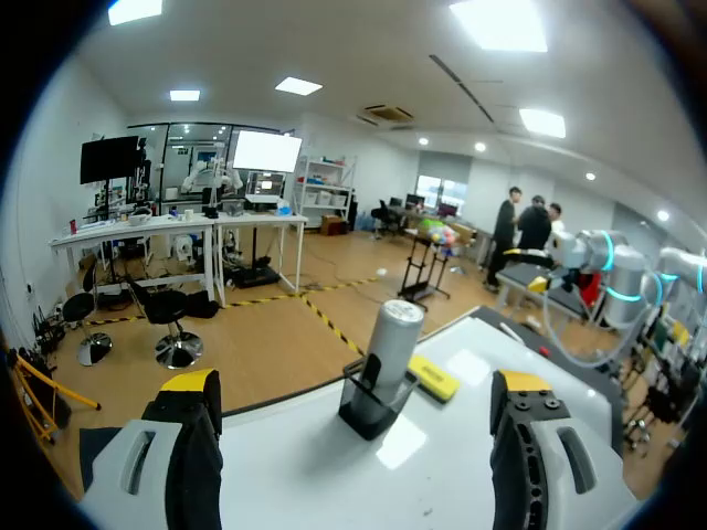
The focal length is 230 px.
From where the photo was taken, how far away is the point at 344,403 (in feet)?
0.953

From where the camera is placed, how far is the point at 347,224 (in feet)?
16.322

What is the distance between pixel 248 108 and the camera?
3.541m

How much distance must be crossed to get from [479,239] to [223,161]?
15.651ft

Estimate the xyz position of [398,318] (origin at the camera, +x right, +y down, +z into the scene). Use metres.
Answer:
(0.040, 0.046, 0.233)

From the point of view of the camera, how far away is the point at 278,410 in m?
0.289

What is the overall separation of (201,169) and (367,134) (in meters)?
3.900

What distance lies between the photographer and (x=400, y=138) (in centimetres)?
473.7

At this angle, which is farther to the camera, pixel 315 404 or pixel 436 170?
pixel 436 170

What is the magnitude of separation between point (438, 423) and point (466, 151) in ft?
17.626

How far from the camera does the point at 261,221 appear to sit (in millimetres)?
1645

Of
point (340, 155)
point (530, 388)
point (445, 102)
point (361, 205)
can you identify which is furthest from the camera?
point (361, 205)

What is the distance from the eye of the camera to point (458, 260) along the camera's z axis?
4.738 metres

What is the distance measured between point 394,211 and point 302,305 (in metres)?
3.799

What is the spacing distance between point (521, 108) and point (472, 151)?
2.458 m

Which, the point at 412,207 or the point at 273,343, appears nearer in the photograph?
the point at 273,343

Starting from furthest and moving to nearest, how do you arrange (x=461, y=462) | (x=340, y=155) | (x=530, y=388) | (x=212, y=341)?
(x=340, y=155) > (x=212, y=341) > (x=461, y=462) > (x=530, y=388)

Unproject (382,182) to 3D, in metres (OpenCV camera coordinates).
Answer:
(0.593, -2.237, 5.485)

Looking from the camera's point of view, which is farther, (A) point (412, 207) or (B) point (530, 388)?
(A) point (412, 207)

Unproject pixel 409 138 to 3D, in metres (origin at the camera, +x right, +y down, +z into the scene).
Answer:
(1.139, -3.040, 4.583)

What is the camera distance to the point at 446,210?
4906 millimetres

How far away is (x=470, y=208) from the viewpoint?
4.527 m

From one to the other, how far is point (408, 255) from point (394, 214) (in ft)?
4.528
